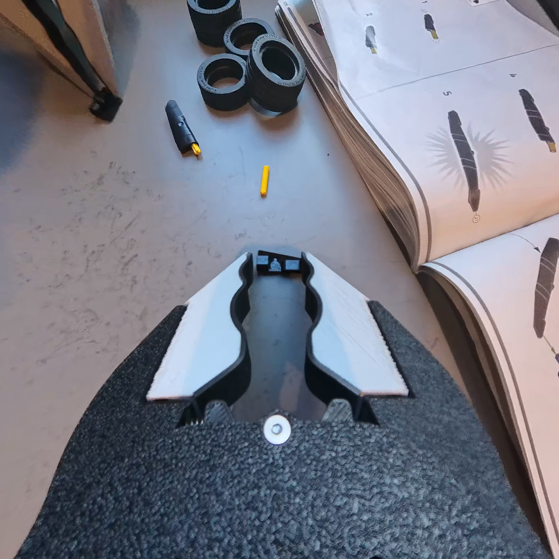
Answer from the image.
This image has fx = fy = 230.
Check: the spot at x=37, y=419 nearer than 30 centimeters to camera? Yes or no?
Yes.

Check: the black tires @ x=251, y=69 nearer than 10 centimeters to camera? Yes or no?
No.

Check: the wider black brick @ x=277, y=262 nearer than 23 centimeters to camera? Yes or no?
Yes.

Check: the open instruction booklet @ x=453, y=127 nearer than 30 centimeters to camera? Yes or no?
Yes.

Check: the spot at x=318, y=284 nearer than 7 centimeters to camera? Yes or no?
No.

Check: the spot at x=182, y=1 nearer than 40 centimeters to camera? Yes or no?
Yes.

